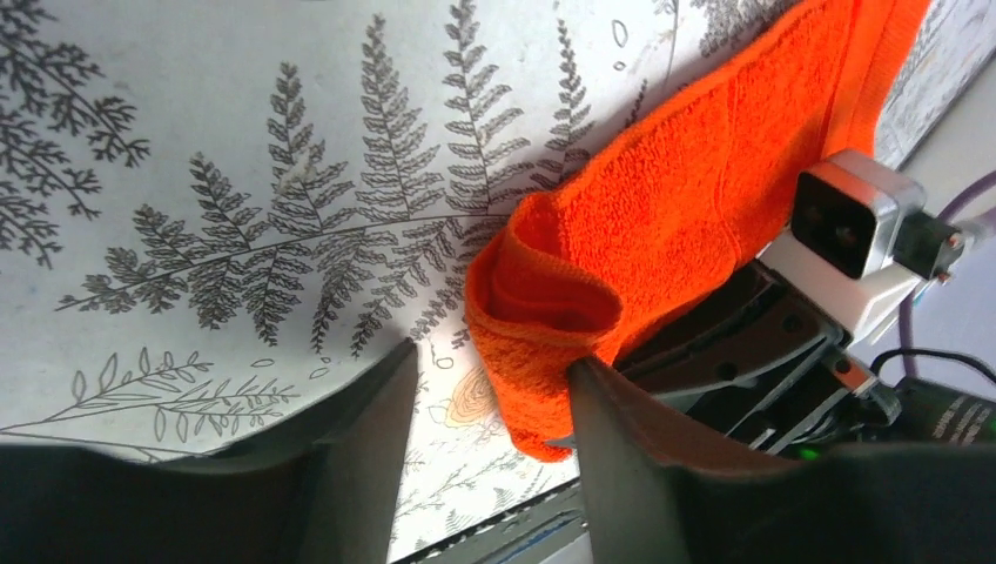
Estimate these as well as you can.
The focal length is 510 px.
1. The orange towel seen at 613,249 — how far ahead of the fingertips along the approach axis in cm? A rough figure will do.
3 cm
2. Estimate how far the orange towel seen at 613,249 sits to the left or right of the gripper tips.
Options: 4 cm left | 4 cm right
4 cm right
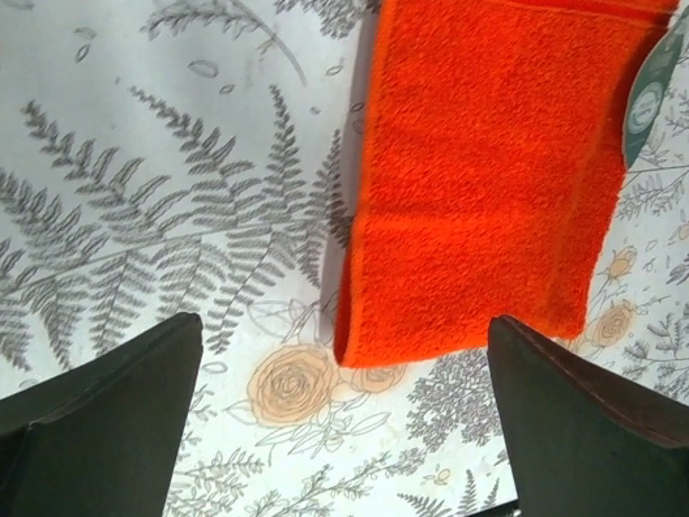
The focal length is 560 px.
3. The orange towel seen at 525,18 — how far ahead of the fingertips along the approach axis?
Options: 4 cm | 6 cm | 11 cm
11 cm
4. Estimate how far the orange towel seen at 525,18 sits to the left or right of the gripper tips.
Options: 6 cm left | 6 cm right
6 cm right
